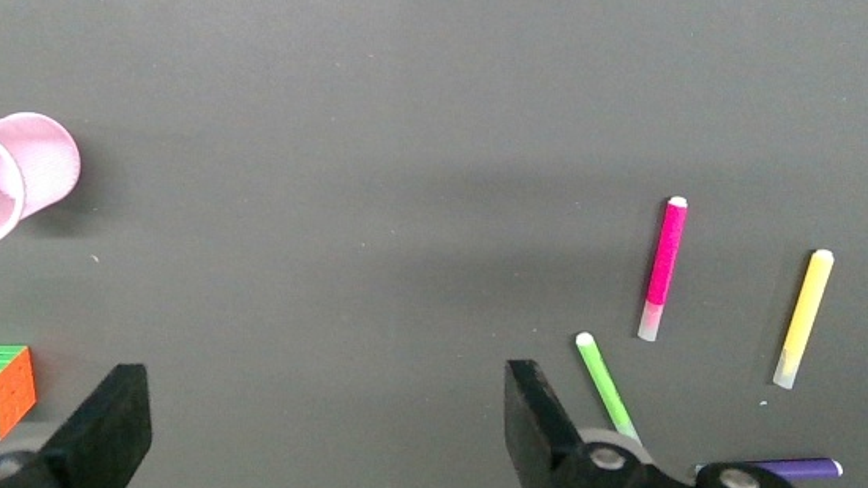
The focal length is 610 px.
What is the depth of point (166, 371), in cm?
56.7
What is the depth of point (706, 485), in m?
0.096
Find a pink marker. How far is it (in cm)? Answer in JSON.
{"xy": [676, 207], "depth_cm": 51.9}
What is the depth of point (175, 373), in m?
0.568
